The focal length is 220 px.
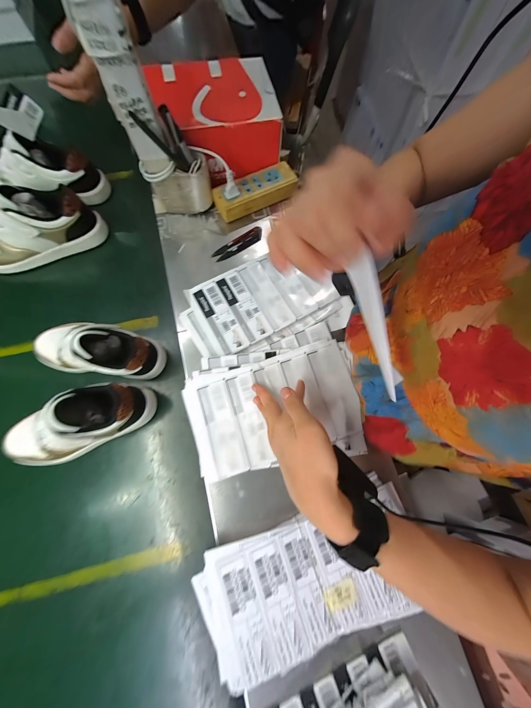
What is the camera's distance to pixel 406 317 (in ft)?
0.762

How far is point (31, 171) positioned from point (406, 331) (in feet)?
2.105

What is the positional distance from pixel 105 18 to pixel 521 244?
422mm

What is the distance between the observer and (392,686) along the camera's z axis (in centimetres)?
24.2

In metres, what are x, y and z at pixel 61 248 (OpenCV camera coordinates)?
(-0.370, -0.192, 0.405)

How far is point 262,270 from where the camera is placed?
0.394 metres

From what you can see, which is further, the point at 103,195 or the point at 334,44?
the point at 334,44

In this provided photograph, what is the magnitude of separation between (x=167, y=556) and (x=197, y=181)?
0.568 metres

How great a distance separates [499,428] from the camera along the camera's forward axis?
0.511ft

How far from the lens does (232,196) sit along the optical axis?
398 millimetres

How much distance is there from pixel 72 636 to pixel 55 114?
46.16 inches

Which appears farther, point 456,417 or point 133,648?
point 133,648

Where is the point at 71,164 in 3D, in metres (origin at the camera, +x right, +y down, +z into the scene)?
(-0.338, -0.331, 0.390)

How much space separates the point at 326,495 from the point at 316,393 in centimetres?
15.7

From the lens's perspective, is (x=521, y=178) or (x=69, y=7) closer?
(x=521, y=178)

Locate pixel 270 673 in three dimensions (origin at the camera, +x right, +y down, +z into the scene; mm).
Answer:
(6, 350, 245)

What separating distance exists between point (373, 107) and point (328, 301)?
28.50 inches

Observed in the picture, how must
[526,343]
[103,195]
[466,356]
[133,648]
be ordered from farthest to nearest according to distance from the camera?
1. [103,195]
2. [133,648]
3. [466,356]
4. [526,343]

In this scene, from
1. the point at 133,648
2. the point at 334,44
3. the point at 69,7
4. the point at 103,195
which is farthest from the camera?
the point at 334,44

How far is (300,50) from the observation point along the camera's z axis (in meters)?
0.764

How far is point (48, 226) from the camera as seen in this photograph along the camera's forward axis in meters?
0.371

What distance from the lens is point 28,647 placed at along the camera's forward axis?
292mm

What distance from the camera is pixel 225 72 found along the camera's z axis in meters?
0.391
